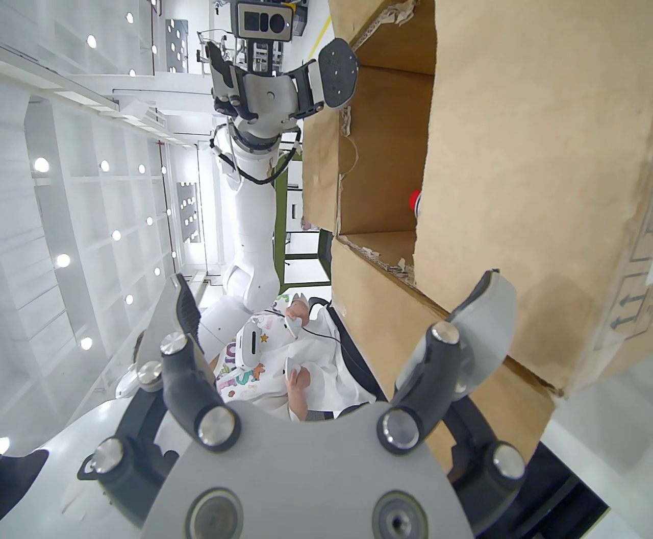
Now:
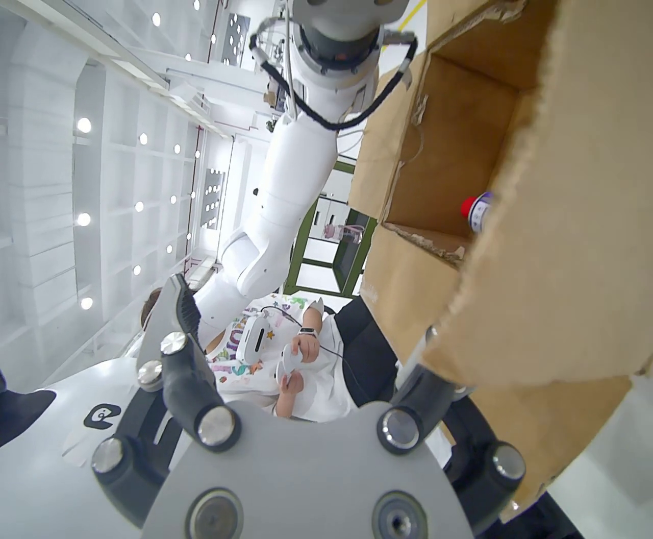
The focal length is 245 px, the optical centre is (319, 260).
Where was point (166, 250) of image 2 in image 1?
[154, 273]
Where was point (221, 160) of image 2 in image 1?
[189, 170]
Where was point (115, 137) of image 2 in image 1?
[75, 170]
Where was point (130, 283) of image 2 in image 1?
[125, 313]
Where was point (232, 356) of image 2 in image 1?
[233, 368]
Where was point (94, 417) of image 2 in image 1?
[86, 469]
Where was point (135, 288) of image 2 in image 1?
[132, 317]
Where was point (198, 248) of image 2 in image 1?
[186, 264]
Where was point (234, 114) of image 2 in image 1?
[192, 121]
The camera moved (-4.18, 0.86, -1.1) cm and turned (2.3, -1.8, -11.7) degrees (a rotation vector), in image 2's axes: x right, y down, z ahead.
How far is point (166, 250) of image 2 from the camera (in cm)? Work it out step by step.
In image 1: (154, 273)
Lens distortion: small
With the camera's turn undone = (154, 273) rotated by (-2.3, 1.8, 11.7) degrees = (165, 250)
Parallax in x = 165 - 166 = -1 px, too small to triangulate
Depth by eye ≈ 656.2 cm
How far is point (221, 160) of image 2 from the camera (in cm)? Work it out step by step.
In image 1: (189, 170)
Lens distortion: small
With the camera's turn undone = (189, 170) rotated by (-2.3, 1.8, 11.7) degrees = (220, 159)
Parallax in x = 220 - 221 = -1 px, too small to triangulate
Depth by eye ≈ 721.8 cm
